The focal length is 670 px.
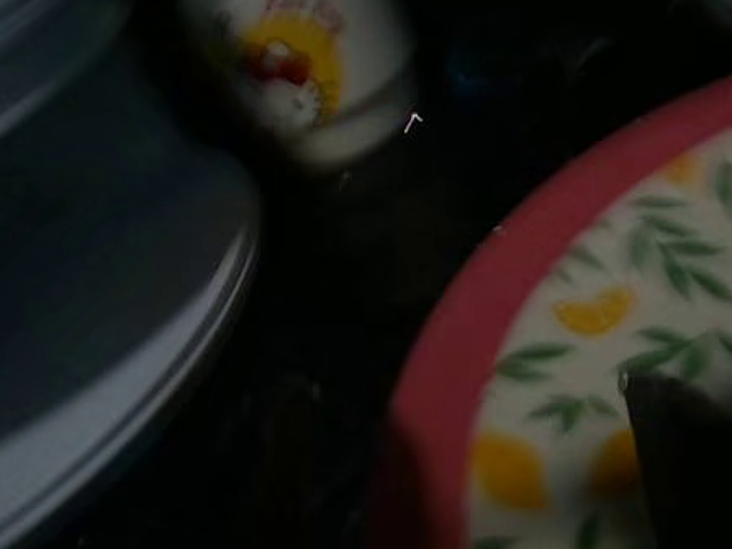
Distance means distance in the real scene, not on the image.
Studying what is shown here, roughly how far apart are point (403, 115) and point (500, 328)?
166 mm

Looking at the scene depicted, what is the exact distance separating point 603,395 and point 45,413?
14.6 centimetres

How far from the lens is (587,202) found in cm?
13.0

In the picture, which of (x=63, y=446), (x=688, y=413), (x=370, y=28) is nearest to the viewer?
(x=688, y=413)

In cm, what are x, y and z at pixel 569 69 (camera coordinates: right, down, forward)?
(7.5, -7.6, 24.1)

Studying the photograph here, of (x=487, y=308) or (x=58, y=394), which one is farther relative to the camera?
(x=58, y=394)

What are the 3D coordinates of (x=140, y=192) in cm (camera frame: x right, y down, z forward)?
(-7.6, -2.8, 23.1)

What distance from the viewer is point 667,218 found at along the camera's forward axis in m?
0.125

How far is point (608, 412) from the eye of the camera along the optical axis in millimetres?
107

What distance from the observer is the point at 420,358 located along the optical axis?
119 millimetres

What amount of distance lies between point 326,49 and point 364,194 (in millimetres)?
57

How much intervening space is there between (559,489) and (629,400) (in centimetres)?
1.8

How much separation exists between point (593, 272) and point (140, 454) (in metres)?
0.125

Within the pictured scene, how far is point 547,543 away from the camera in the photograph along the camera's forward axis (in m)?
0.097

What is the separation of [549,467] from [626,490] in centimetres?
1.2

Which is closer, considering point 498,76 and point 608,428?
point 608,428

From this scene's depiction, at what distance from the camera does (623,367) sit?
11.1 cm

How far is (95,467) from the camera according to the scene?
0.170 metres

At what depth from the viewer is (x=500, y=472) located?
0.340ft

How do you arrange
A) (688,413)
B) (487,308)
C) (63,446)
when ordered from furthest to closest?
(63,446) > (487,308) > (688,413)

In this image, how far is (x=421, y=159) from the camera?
23.9 cm

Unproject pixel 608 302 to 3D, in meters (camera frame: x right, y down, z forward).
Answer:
(0.044, 0.005, 0.119)

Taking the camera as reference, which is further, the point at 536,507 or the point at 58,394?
the point at 58,394
